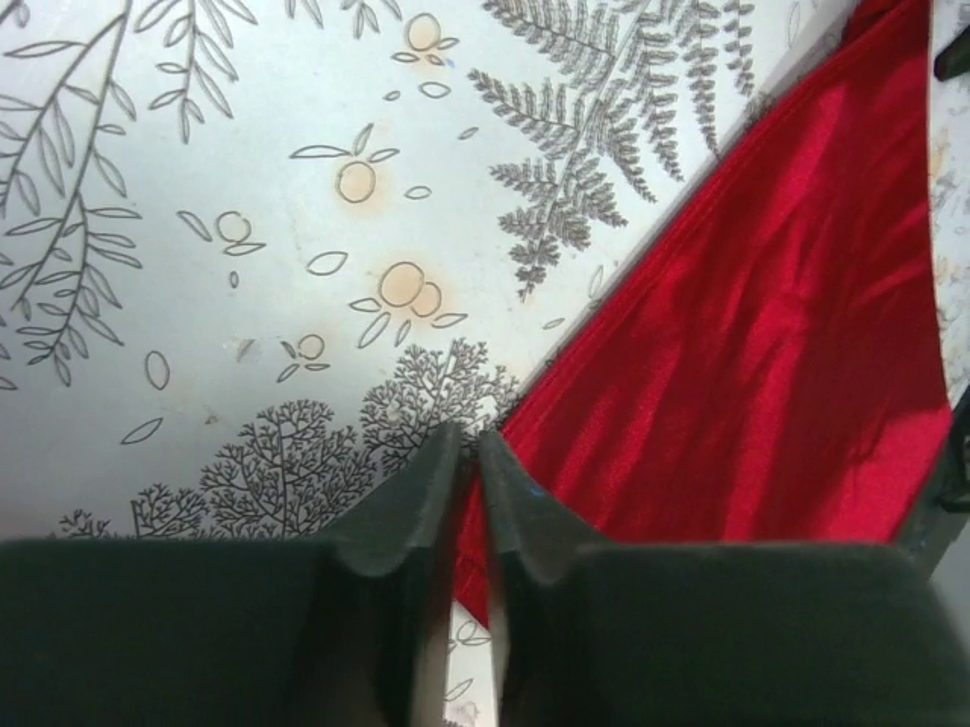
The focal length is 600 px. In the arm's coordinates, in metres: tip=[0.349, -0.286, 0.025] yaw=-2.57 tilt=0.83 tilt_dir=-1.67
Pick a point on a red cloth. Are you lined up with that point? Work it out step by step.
Red cloth: pixel (752, 394)
Going straight down, the gripper lands at: (461, 437)
Offset right in the picture ~ 0.130 m
Offset up in the picture ~ -0.011 m, ignoring height (the point only appears above the landing spot because of the viewpoint)
Picture right, in the arm's axes = (cos(yaw), sin(yaw)) = (cos(-2.57), sin(-2.57)) = (-0.841, -0.541)
Picture up, in the arm's axes = (-sin(yaw), cos(yaw)) = (0.541, -0.841)
Move = offset right * picture right + offset up * picture up = 0.130 * (-0.841, -0.541) + (-0.011) * (0.541, -0.841) = (-0.115, -0.061) m
Target = tip + move = (0.349, -0.286) + (-0.115, -0.061) = (0.234, -0.347) m
Distance to move = sqrt((-0.115)**2 + (-0.061)**2) = 0.130 m
Lined up (within 0.02 m)? 0.130 >= 0.02, so no
